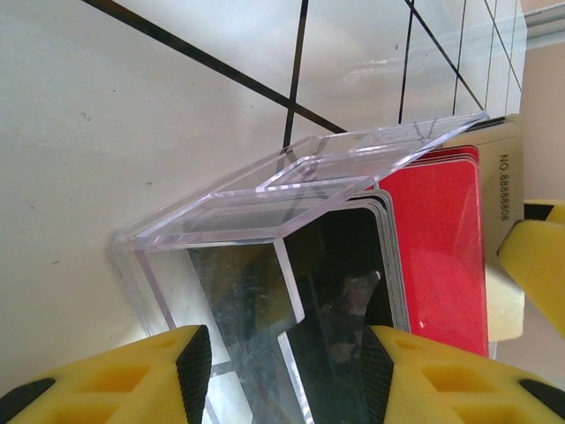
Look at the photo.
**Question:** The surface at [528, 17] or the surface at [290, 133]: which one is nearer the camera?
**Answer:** The surface at [290, 133].

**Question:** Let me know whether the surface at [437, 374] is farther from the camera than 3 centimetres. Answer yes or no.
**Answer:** Yes.

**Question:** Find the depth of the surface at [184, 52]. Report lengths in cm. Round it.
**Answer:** 10 centimetres.

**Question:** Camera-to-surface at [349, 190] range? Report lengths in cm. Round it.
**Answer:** 8 centimetres.

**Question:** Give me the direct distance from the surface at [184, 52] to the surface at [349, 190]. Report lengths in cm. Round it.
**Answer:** 6 centimetres.

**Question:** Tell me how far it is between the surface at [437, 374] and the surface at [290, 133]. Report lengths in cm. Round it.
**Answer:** 10 centimetres.

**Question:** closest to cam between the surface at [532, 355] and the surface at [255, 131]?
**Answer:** The surface at [255, 131].

